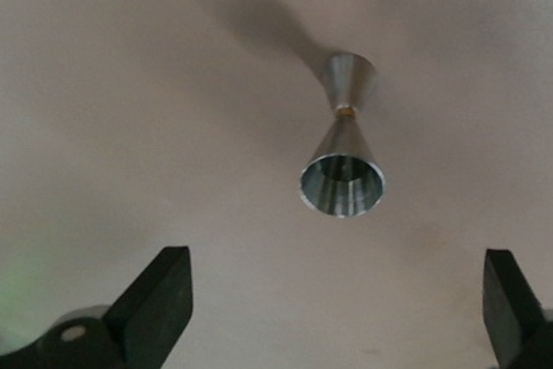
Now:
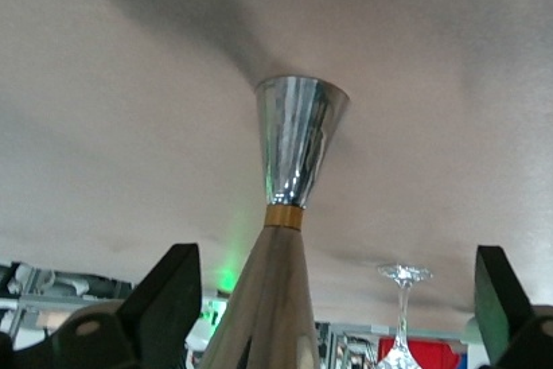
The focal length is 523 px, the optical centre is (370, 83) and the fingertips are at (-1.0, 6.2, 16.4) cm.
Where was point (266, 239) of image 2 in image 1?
[335, 126]
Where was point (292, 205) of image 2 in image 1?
[350, 107]
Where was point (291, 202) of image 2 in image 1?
[348, 108]
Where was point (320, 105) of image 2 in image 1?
[357, 64]
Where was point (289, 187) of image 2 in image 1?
[346, 100]
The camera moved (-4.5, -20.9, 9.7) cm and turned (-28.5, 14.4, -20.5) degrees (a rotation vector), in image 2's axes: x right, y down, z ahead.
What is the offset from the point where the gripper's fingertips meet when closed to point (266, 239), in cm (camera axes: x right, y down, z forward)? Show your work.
Same point in image 1: (335, 126)
Lens distortion: small
Corrected for the turn = (335, 126) rotated by (28.5, -14.4, 20.5) degrees = (224, -193)
Shift in y = -193 - 239 = -432 px
Pixels from centre = -193 - 83 = -276 px
Depth = (focal length * move down - pixels from centre * move ahead) / shift = (523 * (-20.9) - (-276) * 9.7) / (-432) = (-10930.7 - (-2677.2)) / (-432) = -8253.5 / (-432) = 19.1 cm
Right of the camera = (x - centre x) * depth / focal length = (266 - 370) * 19.1 / 523 = -3.8 cm
Down from the camera = (y - centre y) * depth / focal length = (239 - 83) * 19.1 / 523 = 5.7 cm
Offset = (right, down, depth) - fingertips = (-3.8, 5.7, 19.1) - (-1.0, 6.2, 16.4) = (-2.8, -0.5, 2.7) cm
Is that point where the fingertips would close? no
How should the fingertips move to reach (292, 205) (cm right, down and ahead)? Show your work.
Same point in image 1: (350, 107)
Lens distortion: small
Corrected for the turn = (350, 107) rotated by (28.5, -14.4, 20.5) degrees = (248, -209)
Shift in y = -209 - 205 = -414 px
Pixels from centre = -209 - 83 = -292 px
Depth = (focal length * move down - pixels from centre * move ahead) / shift = (523 * (-20.9) - (-292) * 9.7) / (-414) = (-10930.7 - (-2832.4)) / (-414) = -8098.3 / (-414) = 19.6 cm
Right of the camera = (x - centre x) * depth / focal length = (292 - 370) * 19.6 / 523 = -2.9 cm
Down from the camera = (y - centre y) * depth / focal length = (205 - 83) * 19.6 / 523 = 4.6 cm
Offset = (right, down, depth) - fingertips = (-2.9, 4.6, 19.6) - (-1.0, 6.2, 16.4) = (-1.9, -1.6, 3.2) cm
Is that point where the fingertips would close? no
